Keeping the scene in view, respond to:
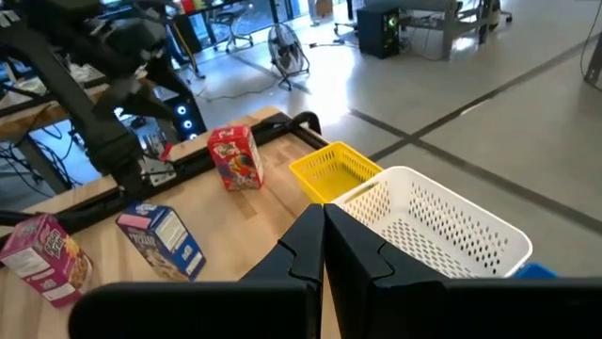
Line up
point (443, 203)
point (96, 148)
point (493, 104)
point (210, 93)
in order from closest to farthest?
point (443, 203) < point (96, 148) < point (493, 104) < point (210, 93)

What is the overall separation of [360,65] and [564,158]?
7.097 ft

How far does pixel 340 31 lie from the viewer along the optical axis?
14.789ft

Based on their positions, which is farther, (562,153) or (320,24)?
(320,24)

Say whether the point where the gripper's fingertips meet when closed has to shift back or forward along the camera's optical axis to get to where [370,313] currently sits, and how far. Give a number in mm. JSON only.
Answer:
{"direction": "back", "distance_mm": 50}

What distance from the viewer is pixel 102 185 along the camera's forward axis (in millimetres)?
692

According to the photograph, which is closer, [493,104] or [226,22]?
[493,104]

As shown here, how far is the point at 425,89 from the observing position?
8.727 ft

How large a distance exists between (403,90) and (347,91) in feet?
1.655

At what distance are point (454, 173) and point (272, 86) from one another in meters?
2.239

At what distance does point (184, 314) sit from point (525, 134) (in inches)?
94.41

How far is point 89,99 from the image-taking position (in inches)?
22.07

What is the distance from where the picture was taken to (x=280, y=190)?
22.84 inches

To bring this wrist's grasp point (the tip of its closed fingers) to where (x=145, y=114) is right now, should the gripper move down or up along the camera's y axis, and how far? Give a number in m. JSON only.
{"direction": "up", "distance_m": 0.092}

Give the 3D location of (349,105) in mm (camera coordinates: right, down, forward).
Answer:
(437, -534, 2679)

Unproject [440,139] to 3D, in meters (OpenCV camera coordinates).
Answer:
(0.950, -0.183, 2.051)

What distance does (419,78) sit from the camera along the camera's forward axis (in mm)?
2848

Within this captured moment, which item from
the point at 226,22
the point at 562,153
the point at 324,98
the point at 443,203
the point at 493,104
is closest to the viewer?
the point at 443,203

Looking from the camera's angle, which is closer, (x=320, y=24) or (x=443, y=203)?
(x=443, y=203)

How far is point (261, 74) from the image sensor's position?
148.65 inches

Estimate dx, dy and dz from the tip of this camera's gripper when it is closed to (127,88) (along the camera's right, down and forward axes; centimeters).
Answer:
(-22.2, -11.5, 26.3)

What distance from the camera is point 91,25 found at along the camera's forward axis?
0.380 meters

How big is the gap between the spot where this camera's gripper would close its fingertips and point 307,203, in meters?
0.431

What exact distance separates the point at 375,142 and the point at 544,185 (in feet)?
3.213

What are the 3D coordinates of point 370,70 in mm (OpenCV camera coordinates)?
(749, -1025, 3237)

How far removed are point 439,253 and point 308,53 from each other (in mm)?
4041

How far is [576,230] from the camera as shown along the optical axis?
1.332 meters
